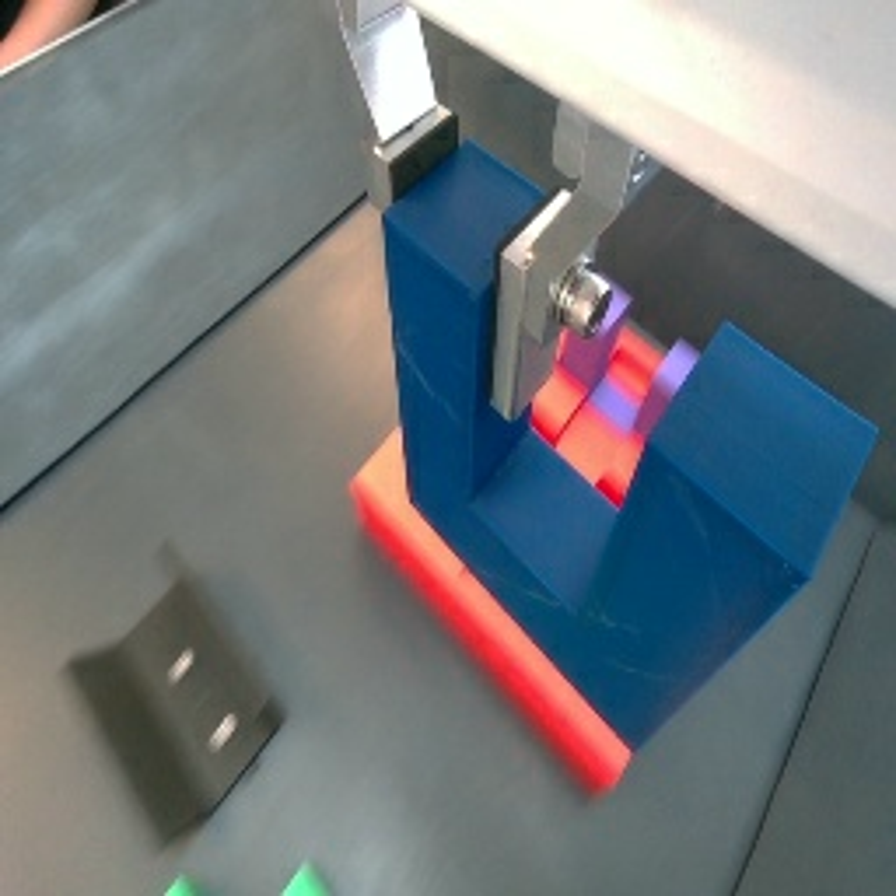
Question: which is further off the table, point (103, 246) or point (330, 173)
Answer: Point (103, 246).

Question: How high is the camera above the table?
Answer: 40.3 centimeters.

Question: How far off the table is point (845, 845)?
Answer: 4.0 centimeters.

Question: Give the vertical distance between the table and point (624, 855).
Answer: 0.0 centimeters.

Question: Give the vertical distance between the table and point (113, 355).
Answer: 2.5 centimeters.

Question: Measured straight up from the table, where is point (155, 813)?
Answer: 3.4 centimeters.

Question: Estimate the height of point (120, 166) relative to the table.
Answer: 9.2 centimeters.

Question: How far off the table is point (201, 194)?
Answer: 5.9 centimeters.

